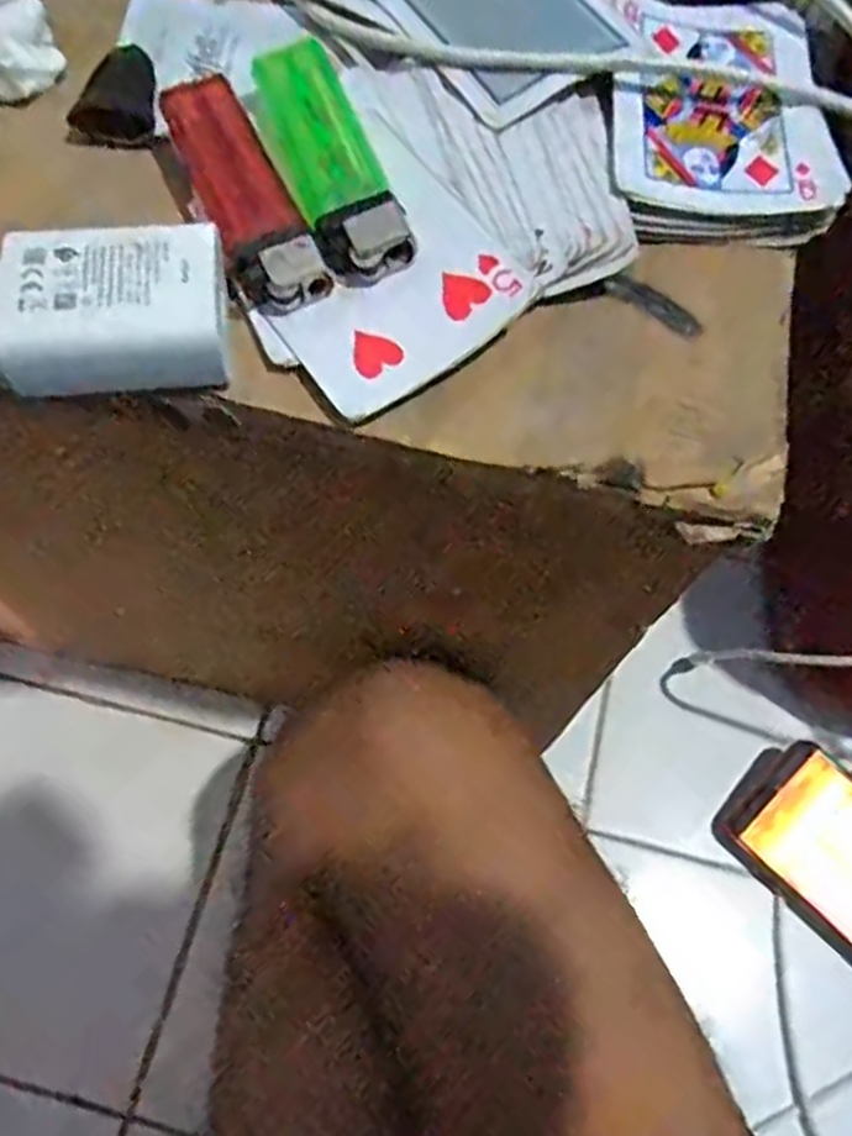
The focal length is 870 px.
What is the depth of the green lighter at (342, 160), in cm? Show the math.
Opposite edges: (272, 51), (382, 277)
Actual size ≈ 7.0 cm
Size in the image = sqrt((382 - 272)^2 + (277 - 51)^2) = 251 px
Distance = focal length * actual size / size in the image = 870 * 7.0 / 251 = 24.3 cm
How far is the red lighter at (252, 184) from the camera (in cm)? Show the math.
Opposite edges: (184, 83), (297, 309)
Actual size ≈ 7.0 cm
Size in the image = sqrt((297 - 184)^2 + (309 - 83)^2) = 253 px
Distance = focal length * actual size / size in the image = 870 * 7.0 / 253 = 24.1 cm
